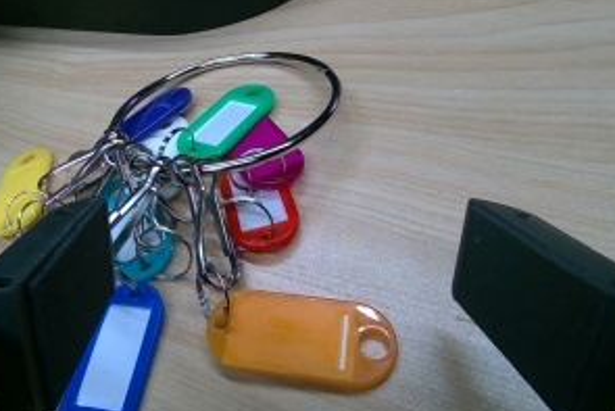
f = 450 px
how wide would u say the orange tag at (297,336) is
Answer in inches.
0.8 inches
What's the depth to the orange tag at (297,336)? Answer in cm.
11.4 centimetres
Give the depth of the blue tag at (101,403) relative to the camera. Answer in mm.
116 millimetres
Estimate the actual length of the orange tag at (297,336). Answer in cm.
4.8 centimetres
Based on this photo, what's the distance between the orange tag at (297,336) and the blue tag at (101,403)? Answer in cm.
5.3 centimetres
